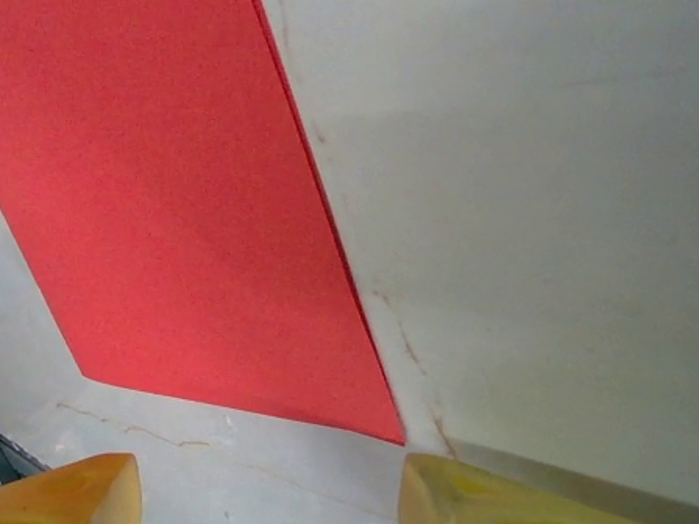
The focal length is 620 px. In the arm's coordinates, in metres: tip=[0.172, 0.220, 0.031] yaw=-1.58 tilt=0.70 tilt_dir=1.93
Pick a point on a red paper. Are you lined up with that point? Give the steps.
Red paper: at (125, 155)
Spot straight below the gripper: (346, 394)
Error right in the image: about -0.049 m
Error up in the image: about 0.030 m
Image right, in the arm's axes = (cos(yaw), sin(yaw)) = (cos(-1.58), sin(-1.58)) = (-0.009, -1.000)
Image up, in the arm's axes = (-sin(yaw), cos(yaw)) = (1.000, -0.009)
Move = error right * image right + error up * image up = -0.049 * (-0.009, -1.000) + 0.030 * (1.000, -0.009) = (0.030, 0.049) m
New position = tip + move = (0.172, 0.220) + (0.030, 0.049) = (0.202, 0.269) m
Length of the move = sqrt(0.030^2 + 0.049^2) = 0.057 m
Lined up (within 0.02 m)? 0.057 >= 0.02, so no
